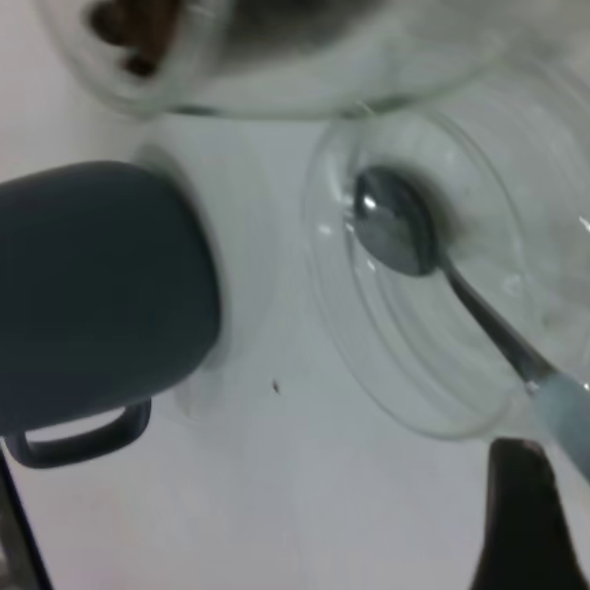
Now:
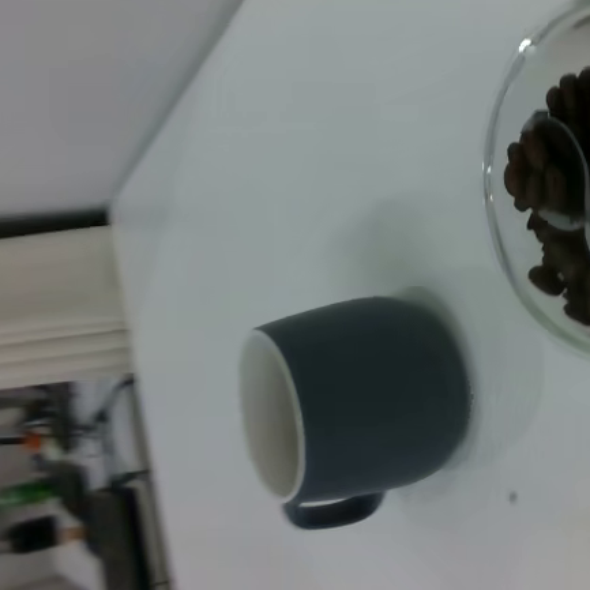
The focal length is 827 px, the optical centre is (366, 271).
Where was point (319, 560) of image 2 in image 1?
[134, 499]
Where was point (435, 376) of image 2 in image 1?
[163, 252]
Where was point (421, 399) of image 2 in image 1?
[144, 283]
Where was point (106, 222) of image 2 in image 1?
out of view
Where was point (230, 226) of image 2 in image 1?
out of view
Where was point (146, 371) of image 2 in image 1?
out of view
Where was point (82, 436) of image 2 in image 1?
out of view
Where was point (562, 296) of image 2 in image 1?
[125, 42]
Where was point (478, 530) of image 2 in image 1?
[255, 436]
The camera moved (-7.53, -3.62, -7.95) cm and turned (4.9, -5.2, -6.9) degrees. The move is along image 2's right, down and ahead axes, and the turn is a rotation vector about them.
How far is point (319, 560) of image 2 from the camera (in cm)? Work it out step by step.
In image 1: (134, 499)
Lens distortion: small
With the camera's turn undone = (134, 499) rotated by (-4.9, 5.2, 6.9) degrees = (178, 545)
Shift in x = 178 − 319 = -141 px
Pixels from centre = 178 − 366 = -188 px
Depth = (focal length × move right − pixels from centre × move ahead) / shift = (827 × (-7.53) − (-188) × (-7.95)) / (-141) = (-6227.31 − 1494.6) / (-141) = -7721.91 / (-141) = 54.8 cm
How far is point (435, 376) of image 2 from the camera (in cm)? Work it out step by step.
In image 1: (163, 252)
Lens distortion: small
With the camera's turn undone = (163, 252) rotated by (-4.9, 5.2, 6.9) degrees = (240, 303)
Shift in x = 240 − 435 = -195 px
Pixels from centre = 240 − 366 = -126 px
Depth = (focal length × move right − pixels from centre × move ahead) / shift = (827 × (-7.53) − (-126) × (-7.95)) / (-195) = (-6227.31 − 1001.7) / (-195) = -7229.01 / (-195) = 37.1 cm
